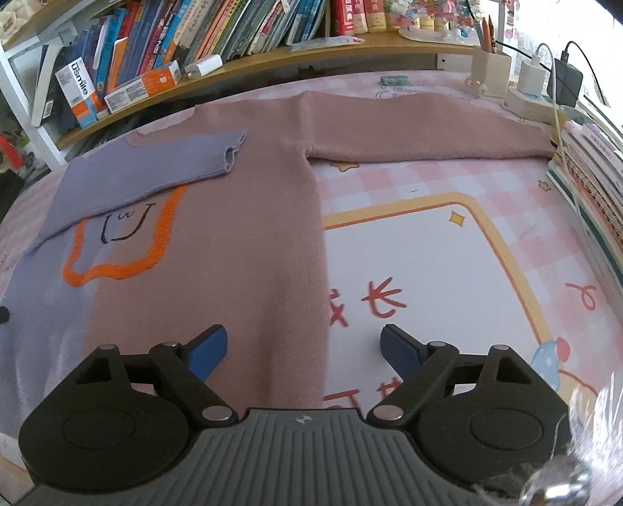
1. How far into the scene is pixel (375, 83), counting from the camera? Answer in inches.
Around 14.1 inches.
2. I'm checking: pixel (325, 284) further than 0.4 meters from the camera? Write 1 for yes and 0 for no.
0
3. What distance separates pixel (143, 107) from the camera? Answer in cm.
Around 41.3 centimeters.
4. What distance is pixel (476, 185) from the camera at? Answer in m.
Around 0.214 meters.
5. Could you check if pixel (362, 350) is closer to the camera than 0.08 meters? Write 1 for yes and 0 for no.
0
